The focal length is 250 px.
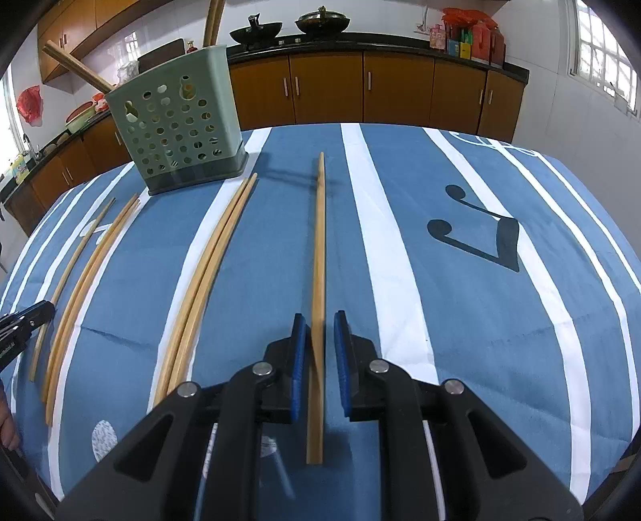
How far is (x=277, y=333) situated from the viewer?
130mm

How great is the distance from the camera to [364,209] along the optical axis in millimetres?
193

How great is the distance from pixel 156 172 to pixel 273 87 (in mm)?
1150

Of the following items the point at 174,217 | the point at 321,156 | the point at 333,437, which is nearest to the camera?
the point at 333,437

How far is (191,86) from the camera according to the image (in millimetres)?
157

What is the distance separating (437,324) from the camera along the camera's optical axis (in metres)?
0.13

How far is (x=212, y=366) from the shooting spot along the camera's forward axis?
0.384 feet

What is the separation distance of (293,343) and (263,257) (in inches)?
3.34

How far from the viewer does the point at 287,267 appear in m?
0.16

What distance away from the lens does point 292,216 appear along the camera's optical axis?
19.2 cm

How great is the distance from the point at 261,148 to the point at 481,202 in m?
0.27

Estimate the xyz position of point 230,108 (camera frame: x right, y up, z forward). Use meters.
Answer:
(-0.090, 0.154, 0.201)

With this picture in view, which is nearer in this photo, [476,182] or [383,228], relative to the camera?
[383,228]

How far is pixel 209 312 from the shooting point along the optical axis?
0.457ft

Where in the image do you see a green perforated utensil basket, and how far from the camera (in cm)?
[180,120], 18.3 cm

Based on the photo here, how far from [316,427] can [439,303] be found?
0.322ft

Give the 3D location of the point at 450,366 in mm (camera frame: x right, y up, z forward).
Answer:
(70, -56, 109)

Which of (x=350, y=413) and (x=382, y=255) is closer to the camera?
(x=350, y=413)
